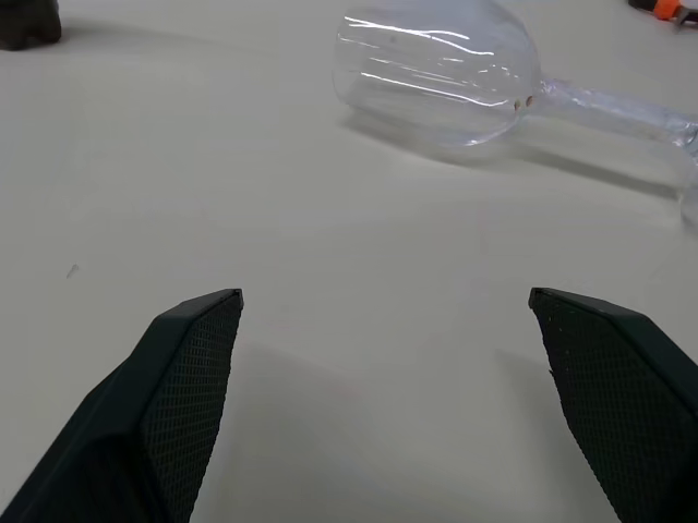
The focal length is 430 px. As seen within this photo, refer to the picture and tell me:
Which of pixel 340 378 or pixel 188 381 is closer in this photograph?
pixel 188 381

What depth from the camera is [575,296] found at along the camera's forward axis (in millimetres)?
90

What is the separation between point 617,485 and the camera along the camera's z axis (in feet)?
0.230

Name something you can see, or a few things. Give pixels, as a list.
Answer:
- wine glass (437, 71)

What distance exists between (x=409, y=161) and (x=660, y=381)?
0.169m

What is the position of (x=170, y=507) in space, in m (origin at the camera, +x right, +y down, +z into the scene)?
(-0.025, 0.036, 0.062)

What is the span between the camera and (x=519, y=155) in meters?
0.225

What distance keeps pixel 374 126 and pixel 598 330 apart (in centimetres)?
18.2

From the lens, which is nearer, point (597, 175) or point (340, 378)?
point (340, 378)

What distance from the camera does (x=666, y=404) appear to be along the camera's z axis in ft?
0.198

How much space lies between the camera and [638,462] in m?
0.065

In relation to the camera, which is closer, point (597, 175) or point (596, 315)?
point (596, 315)

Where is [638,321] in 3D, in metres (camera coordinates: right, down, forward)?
(0.051, 0.011, 0.074)

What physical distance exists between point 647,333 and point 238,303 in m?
0.081

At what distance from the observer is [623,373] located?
2.74 inches

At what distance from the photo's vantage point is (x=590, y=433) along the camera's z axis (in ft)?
0.255

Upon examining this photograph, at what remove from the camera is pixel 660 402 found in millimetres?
62

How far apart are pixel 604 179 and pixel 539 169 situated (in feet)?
0.110
